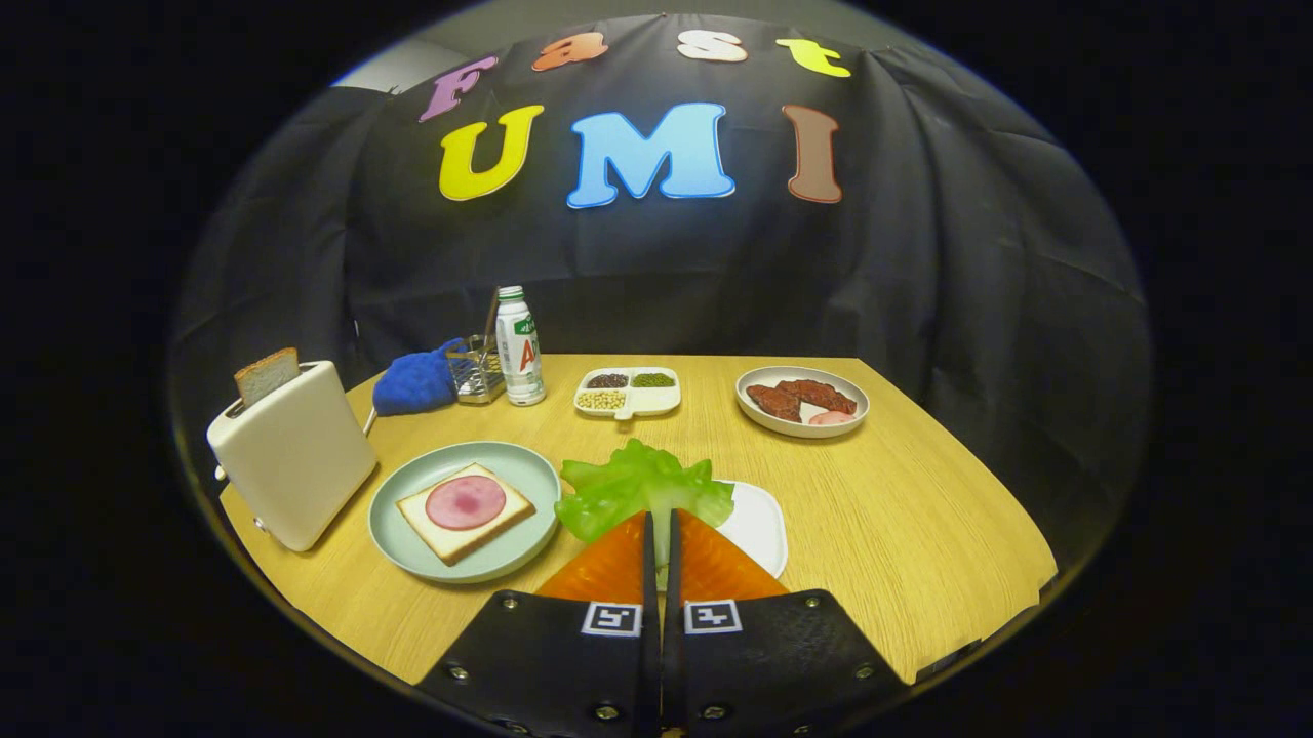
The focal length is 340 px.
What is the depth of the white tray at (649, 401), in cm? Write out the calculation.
Actual span: about 17.7 cm
Edge pixels: (574, 393), (680, 393)
Span in pixels = 680 - 574 = 106 px
Depth = focal length * actual span / span in pixels = 340 * 17.7 / 106 = 56.8 cm
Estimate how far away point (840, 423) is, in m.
0.40
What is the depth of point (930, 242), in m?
0.57
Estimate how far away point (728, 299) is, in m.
0.73
